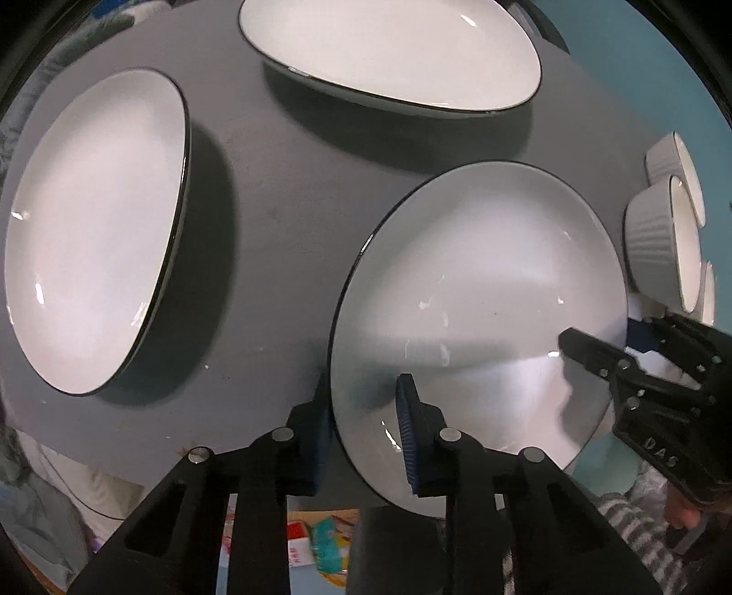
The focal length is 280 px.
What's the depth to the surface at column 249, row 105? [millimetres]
131 mm.
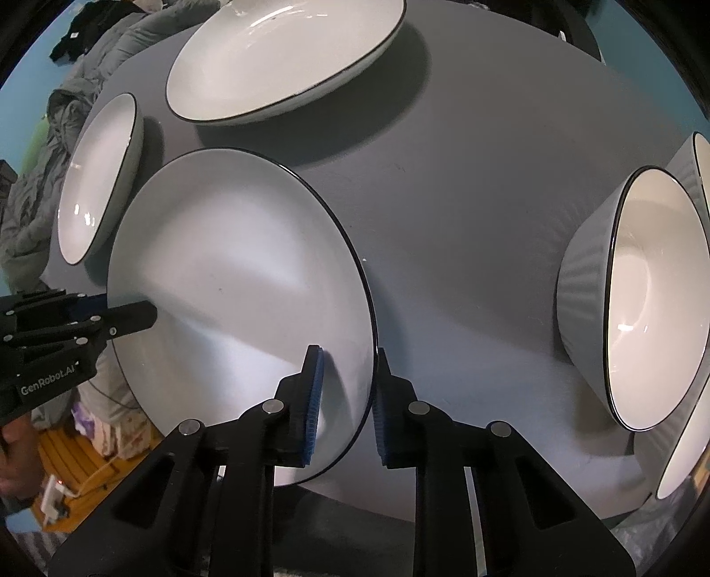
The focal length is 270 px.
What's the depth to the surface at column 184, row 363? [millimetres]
138 mm.
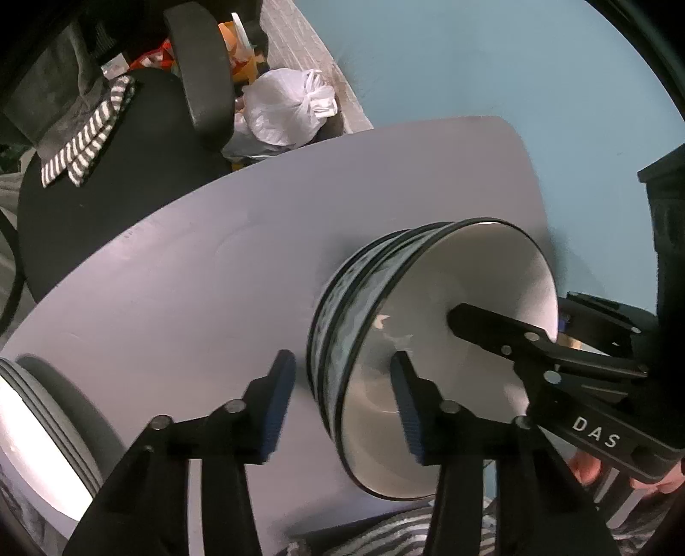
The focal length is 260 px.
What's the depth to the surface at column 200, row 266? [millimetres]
136 mm.
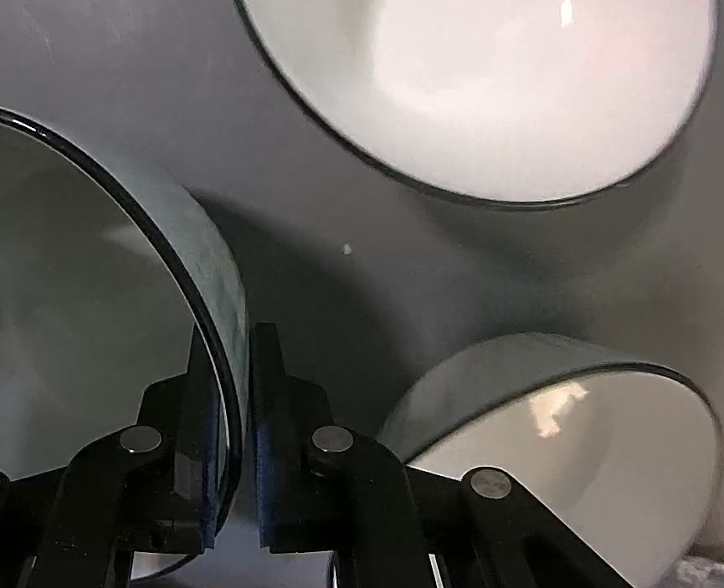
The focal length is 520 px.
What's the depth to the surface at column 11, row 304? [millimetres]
132 mm.
